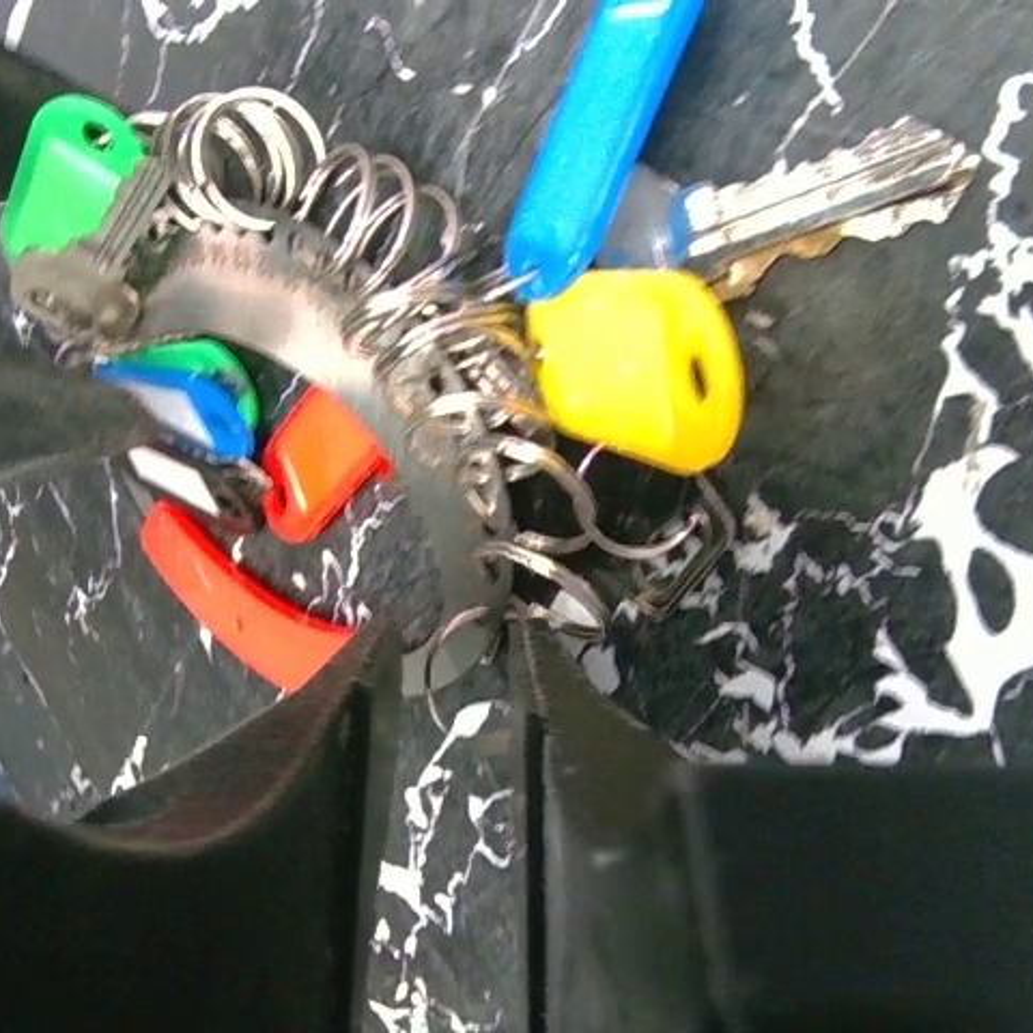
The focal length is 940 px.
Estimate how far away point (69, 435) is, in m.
0.150
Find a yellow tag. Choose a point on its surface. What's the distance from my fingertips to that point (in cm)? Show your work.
Where the fingertips would meet: pixel (449, 636), depth ≈ 14.9 cm
Yellow tag: pixel (640, 366), depth ≈ 10.5 cm
Ahead = object depth − fingertip depth = 10.5 − 14.9 = -4.4 cm
Right of the fingertips ≈ 2.4 cm
Down from the fingertips ≈ -3.5 cm
Total distance = √(ahead² + right² + down²) = √((-4.4)² + 2.4² + (-3.5)²) = 6.1 cm
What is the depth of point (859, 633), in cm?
12.0
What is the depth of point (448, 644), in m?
0.155
